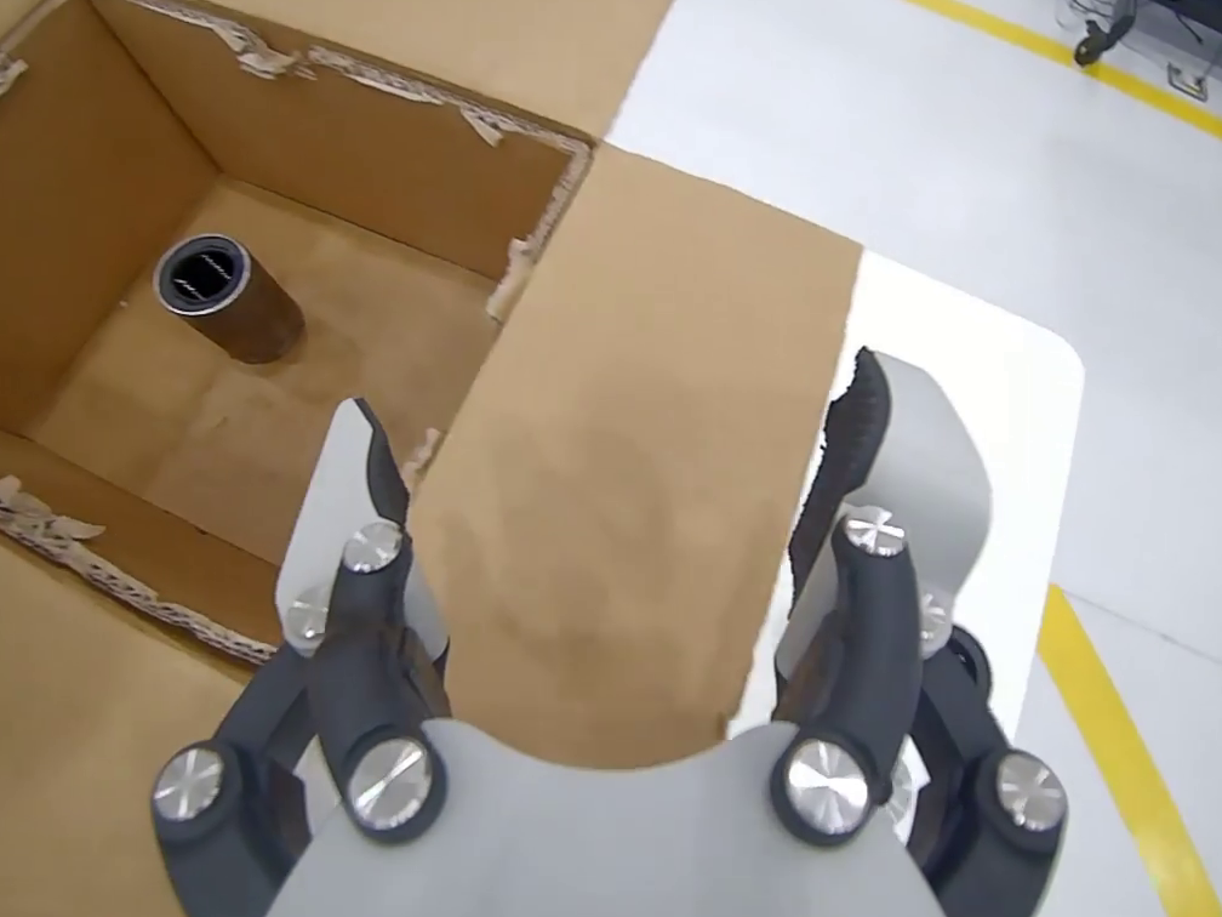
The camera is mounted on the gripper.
What width must the gripper clear to close on the can?
~48 mm.
i need the depth for the can
~303 mm.
